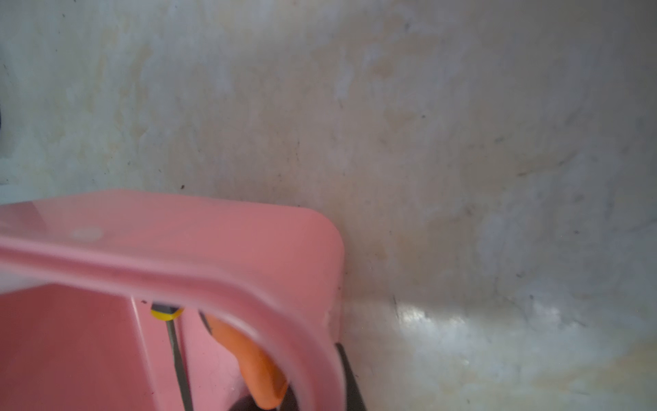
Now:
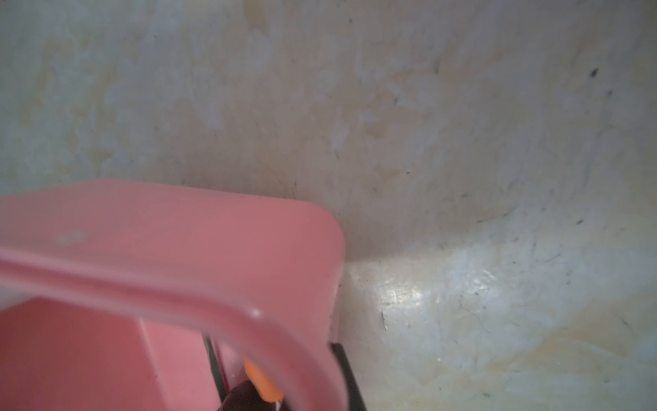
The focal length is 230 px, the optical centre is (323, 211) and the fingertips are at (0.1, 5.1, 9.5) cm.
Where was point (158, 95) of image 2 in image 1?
[180, 65]
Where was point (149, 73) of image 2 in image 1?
[172, 44]
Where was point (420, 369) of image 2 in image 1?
[441, 372]
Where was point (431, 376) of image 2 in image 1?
[456, 382]
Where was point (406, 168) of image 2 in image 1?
[421, 111]
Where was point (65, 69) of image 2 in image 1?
[114, 53]
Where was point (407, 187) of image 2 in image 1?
[422, 135]
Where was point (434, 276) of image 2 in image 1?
[459, 250]
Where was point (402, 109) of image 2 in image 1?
[415, 35]
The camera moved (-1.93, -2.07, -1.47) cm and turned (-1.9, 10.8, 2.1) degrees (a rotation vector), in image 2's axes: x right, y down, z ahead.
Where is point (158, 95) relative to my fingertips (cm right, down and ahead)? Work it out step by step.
Match in image 1: (180, 65)
Lens distortion: small
Without the rotation = (180, 65) rotated by (1.9, -10.8, -2.1) degrees = (99, 37)
Disparity in x = 99 − 158 = -59 px
Pixels from centre = 99 − 323 = -224 px
Depth = (focal length × move right − pixels from centre × move ahead) ÷ disparity = (230 × (-1.93) − (-224) × (-1.47)) ÷ (-59) = (-443.9 − 329.28) ÷ (-59) = -773.18 ÷ (-59) = 13.1 cm
Right of the camera ≈ -9.4 cm
Down from the camera ≈ -6.2 cm
Offset = (right, down, depth) − fingertips = (-9.4, -6.2, 13.1) − (0.1, 5.1, 9.5) = (-9.5, -11.3, 3.6) cm
Between the fingers? no
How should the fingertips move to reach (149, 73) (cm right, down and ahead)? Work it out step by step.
Match in image 1: (172, 44)
Lens distortion: small
Without the rotation = (172, 44) rotated by (1.9, -10.8, -2.1) degrees = (86, 10)
Disparity in x = 86 − 149 = -63 px
Pixels from centre = 86 − 323 = -237 px
Depth = (focal length × move right − pixels from centre × move ahead) ÷ disparity = (230 × (-1.93) − (-237) × (-1.47)) ÷ (-63) = (-443.9 − 348.39) ÷ (-63) = -792.29 ÷ (-63) = 12.6 cm
Right of the camera ≈ -9.6 cm
Down from the camera ≈ -7.1 cm
Offset = (right, down, depth) − fingertips = (-9.6, -7.1, 12.6) − (0.1, 5.1, 9.5) = (-9.7, -12.2, 3.1) cm
Between the fingers? no
